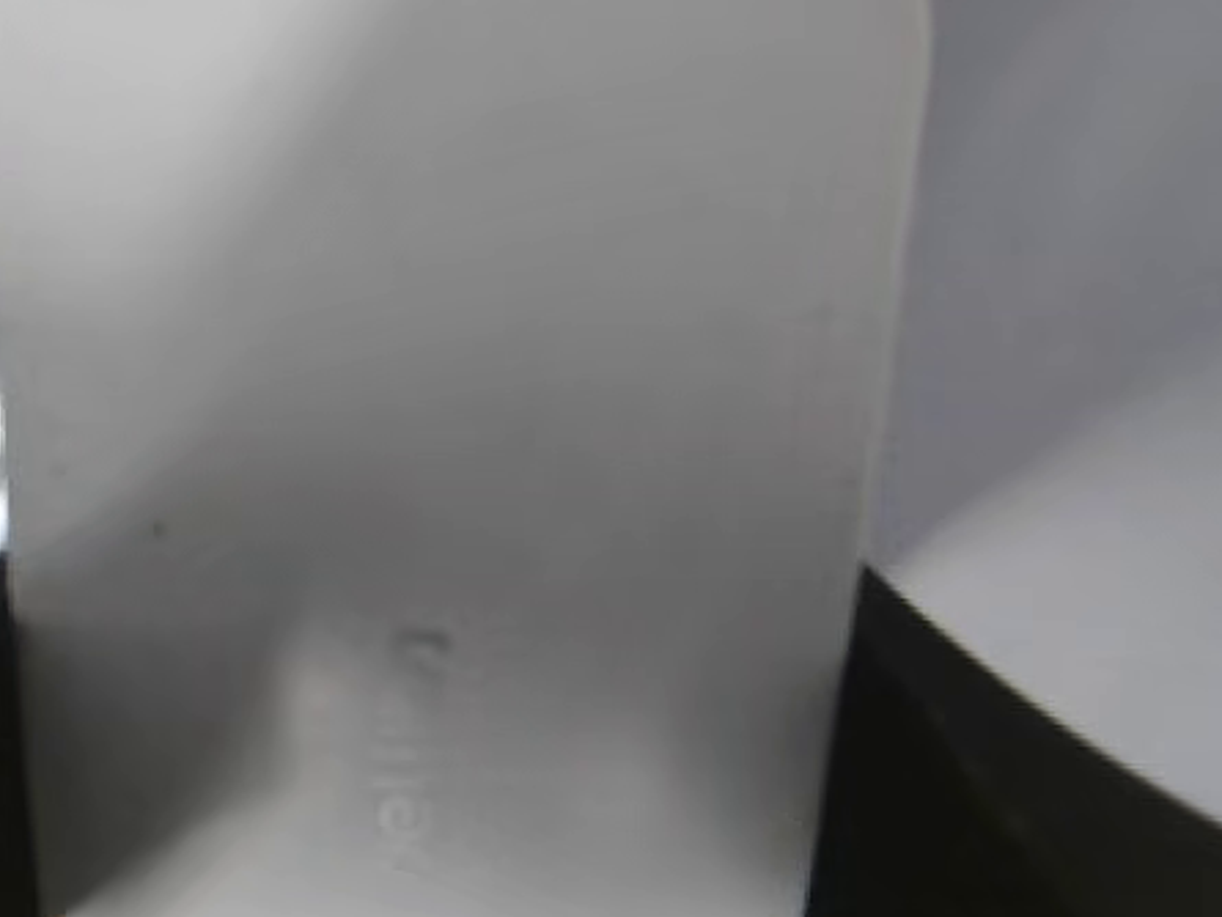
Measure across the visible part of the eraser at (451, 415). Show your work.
True size ≈ 6.0 cm
Opposite edges: (4, 415), (882, 415)
Size in pixels = 882 - 4 = 878 px
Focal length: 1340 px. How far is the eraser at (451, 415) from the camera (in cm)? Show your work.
Distance from the camera = focal length × true size / size in pixels = 1340 × 6.0 / 878 = 9.2 cm
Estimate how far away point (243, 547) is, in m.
0.095
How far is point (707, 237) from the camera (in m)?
0.088
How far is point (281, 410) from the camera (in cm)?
9.2
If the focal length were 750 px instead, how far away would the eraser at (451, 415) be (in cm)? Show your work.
Distance from the camera = focal length × true size / size in pixels = 750 × 6.0 / 878 = 5.1 cm
